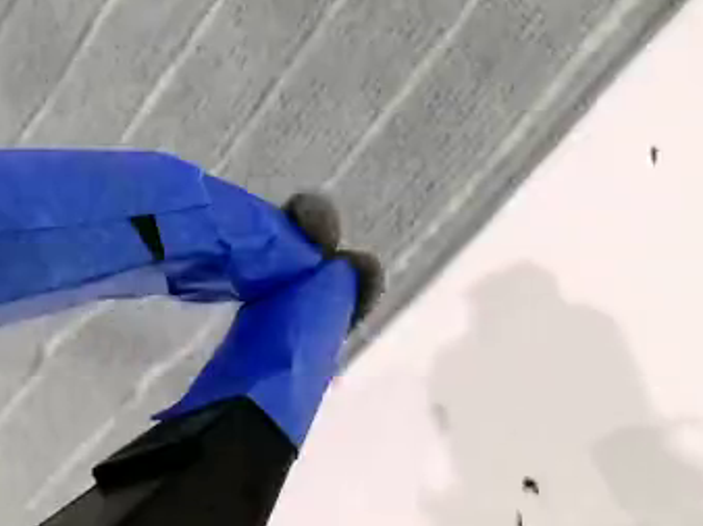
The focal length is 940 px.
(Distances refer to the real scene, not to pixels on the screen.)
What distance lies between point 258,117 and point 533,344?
3.37 inches

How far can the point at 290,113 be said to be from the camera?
22.4 centimetres

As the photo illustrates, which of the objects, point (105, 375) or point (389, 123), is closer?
point (389, 123)

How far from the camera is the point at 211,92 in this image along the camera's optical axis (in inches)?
9.26

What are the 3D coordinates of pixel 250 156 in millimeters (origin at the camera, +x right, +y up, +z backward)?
(-25, 26, -233)

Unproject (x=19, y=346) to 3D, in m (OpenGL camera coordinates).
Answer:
(-0.098, -0.024, -0.292)

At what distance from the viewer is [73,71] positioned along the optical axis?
26.0 centimetres

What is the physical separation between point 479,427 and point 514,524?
23mm

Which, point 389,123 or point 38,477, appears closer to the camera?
point 389,123

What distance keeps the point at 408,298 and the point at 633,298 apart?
2.05 inches

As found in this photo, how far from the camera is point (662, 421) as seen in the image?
192mm

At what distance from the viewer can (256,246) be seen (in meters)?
0.115

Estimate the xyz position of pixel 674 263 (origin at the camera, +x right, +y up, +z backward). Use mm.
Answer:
(64, 0, -183)

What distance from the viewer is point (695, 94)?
0.172 meters

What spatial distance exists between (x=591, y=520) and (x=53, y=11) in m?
0.190

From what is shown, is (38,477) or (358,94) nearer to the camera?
(358,94)

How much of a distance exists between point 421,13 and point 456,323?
0.227ft

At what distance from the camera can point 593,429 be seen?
0.200 m

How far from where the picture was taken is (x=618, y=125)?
7.16 inches

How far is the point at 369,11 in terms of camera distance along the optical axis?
0.206 metres

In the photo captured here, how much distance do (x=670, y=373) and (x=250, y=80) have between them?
118 mm
